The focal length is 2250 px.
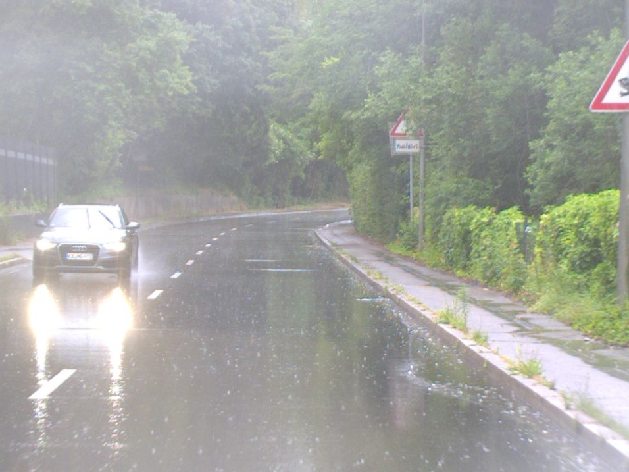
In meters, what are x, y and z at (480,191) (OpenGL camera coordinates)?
(3.52, 0.92, -47.76)

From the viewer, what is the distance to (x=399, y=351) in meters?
63.7

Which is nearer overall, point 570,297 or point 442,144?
point 570,297

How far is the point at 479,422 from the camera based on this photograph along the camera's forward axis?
1976 inches

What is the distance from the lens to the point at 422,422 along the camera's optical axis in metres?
53.4

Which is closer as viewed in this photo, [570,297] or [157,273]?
[570,297]

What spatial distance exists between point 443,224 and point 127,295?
11.9 metres

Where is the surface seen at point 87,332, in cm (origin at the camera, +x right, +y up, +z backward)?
(-439, -184, -4348)

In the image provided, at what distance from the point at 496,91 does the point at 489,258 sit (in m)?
4.77

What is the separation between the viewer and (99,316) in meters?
43.4

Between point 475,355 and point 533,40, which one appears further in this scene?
point 533,40

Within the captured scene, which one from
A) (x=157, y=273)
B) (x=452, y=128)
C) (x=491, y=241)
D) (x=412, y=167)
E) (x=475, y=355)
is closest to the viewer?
(x=475, y=355)

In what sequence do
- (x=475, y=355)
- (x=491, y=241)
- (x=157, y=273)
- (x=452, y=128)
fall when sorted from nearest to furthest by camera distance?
(x=475, y=355) → (x=491, y=241) → (x=157, y=273) → (x=452, y=128)

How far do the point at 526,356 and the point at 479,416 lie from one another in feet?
96.4

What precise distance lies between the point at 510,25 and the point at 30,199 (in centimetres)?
2716

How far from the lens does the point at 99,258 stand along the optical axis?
142ft

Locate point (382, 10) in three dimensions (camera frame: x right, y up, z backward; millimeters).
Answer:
(1961, 6436, -64717)

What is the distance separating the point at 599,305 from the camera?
26.0 meters

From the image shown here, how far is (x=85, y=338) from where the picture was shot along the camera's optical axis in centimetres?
4327

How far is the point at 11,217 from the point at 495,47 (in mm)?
17948

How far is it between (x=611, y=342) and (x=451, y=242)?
91.5 feet

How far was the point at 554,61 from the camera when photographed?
43892 millimetres

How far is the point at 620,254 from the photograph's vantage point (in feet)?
90.2
